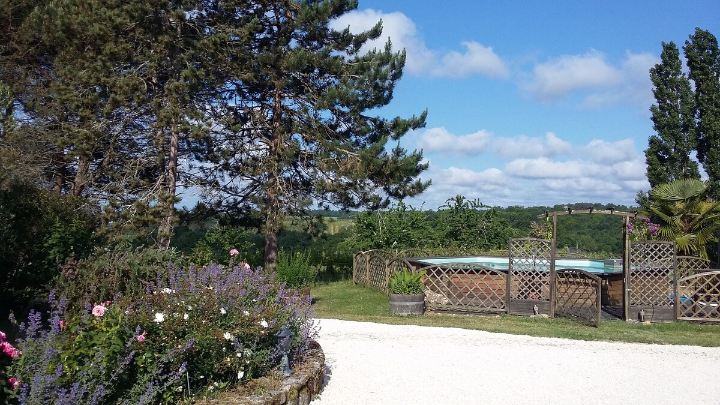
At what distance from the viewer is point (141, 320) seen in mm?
3863

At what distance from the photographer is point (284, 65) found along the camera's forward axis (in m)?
12.6

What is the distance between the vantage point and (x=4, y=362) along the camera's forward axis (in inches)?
134

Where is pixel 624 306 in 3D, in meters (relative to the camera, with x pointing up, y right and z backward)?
(-1.87, 4.78, -9.46)

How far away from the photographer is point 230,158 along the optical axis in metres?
13.2

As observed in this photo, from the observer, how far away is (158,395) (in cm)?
386

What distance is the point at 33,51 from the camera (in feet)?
45.5

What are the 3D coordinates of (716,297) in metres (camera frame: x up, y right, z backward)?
(-1.74, 6.55, -9.64)

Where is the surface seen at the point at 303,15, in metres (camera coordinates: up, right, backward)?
(4.50, -1.35, -12.63)

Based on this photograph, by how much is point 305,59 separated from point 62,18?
538 centimetres

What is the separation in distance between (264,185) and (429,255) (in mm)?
5226

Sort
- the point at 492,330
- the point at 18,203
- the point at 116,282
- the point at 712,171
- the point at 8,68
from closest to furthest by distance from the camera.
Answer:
the point at 116,282, the point at 18,203, the point at 492,330, the point at 8,68, the point at 712,171

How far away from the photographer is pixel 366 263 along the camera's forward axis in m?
14.3

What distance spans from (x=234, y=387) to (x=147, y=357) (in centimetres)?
86

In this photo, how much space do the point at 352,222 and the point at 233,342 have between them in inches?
514

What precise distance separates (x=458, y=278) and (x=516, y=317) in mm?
1332

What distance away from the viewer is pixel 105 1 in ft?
39.5

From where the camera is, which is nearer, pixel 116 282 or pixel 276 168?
pixel 116 282

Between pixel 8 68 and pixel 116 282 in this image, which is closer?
pixel 116 282

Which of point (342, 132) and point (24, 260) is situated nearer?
point (24, 260)

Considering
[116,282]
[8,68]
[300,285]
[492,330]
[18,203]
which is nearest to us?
[116,282]

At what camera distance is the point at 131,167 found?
41.5 ft

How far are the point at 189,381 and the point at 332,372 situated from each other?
209cm
